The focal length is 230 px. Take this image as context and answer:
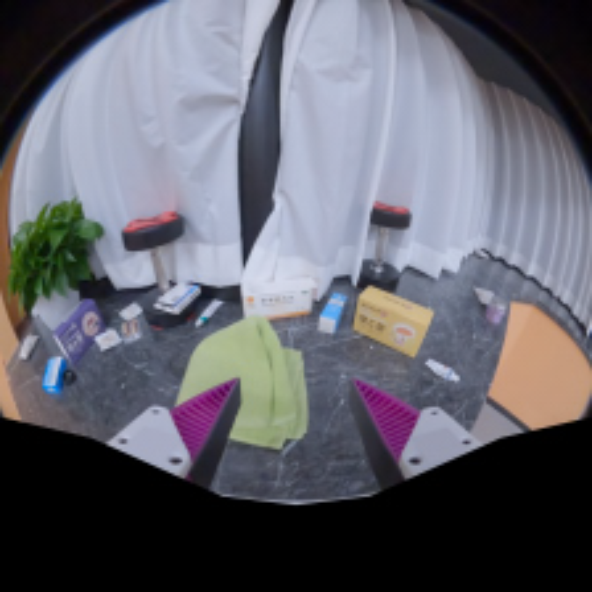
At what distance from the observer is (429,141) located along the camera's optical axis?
553 mm

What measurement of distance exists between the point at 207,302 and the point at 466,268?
1189mm

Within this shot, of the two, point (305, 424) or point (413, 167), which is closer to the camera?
point (305, 424)

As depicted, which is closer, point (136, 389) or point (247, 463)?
point (247, 463)

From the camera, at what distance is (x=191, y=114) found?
1.026 ft

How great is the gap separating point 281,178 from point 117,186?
1.418 ft

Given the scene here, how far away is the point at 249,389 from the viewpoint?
36.4cm

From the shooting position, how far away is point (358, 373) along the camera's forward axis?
0.431m

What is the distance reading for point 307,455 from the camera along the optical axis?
0.286 m

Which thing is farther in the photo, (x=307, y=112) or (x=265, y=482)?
(x=307, y=112)

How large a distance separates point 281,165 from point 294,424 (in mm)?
517

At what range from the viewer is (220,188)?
45.7 centimetres

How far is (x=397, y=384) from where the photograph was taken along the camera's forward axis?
15.83 inches

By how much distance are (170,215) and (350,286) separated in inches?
22.17

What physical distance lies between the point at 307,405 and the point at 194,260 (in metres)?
0.452

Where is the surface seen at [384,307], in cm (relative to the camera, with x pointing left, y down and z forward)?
(-18.9, 2.7, 47.0)

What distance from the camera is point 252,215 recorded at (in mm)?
513

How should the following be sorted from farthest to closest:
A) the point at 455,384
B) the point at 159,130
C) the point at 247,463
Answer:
the point at 455,384 > the point at 159,130 > the point at 247,463

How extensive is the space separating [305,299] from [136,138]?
1.931ft

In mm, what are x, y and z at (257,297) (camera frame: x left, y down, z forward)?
(91, 5, 539)

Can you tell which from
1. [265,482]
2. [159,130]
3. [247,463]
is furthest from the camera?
[159,130]

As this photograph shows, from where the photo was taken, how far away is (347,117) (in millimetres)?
379

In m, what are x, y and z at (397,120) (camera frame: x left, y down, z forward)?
(-0.307, -0.529, 0.491)
